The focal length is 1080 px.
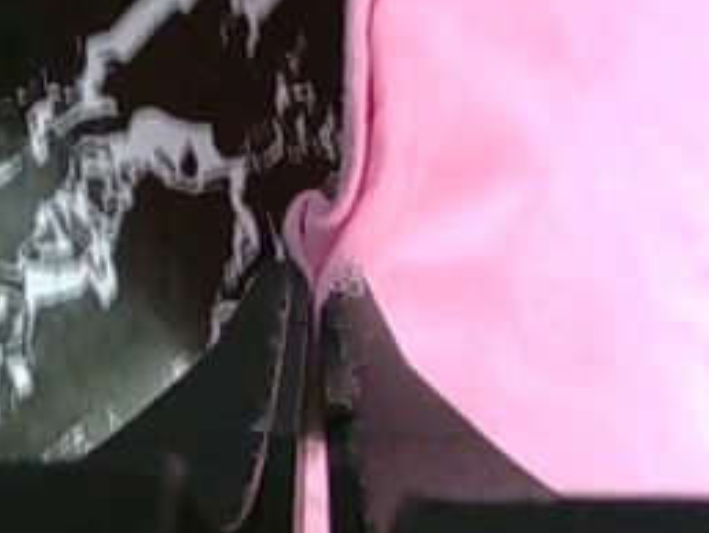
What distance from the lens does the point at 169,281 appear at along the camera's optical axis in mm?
236

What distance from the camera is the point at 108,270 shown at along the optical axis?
22.8 centimetres

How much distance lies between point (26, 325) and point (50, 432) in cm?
2.6

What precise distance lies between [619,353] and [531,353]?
0.097 ft

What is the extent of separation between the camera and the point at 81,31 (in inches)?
8.14

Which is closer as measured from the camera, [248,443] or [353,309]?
[248,443]

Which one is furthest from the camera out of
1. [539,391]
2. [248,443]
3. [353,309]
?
[539,391]

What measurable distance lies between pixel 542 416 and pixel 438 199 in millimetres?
74

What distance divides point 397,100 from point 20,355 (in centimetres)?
9.9

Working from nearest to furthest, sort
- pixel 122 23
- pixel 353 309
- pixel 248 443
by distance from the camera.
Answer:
1. pixel 248 443
2. pixel 353 309
3. pixel 122 23

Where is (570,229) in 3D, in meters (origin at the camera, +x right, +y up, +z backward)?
(0.055, 0.010, -0.277)

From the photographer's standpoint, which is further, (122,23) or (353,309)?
(122,23)

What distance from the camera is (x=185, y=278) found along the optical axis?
9.35 inches

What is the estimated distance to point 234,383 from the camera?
0.100 metres

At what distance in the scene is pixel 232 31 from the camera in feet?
0.729

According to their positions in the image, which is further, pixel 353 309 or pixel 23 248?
pixel 23 248

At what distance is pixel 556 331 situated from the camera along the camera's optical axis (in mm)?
287

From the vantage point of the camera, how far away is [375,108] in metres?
0.242

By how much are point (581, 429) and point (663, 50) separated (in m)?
0.106

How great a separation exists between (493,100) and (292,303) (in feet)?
0.460

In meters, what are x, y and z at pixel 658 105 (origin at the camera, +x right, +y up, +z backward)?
(0.078, 0.042, -0.274)

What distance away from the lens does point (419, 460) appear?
0.083 m

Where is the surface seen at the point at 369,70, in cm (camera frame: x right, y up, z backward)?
(0.3, 4.4, -23.8)
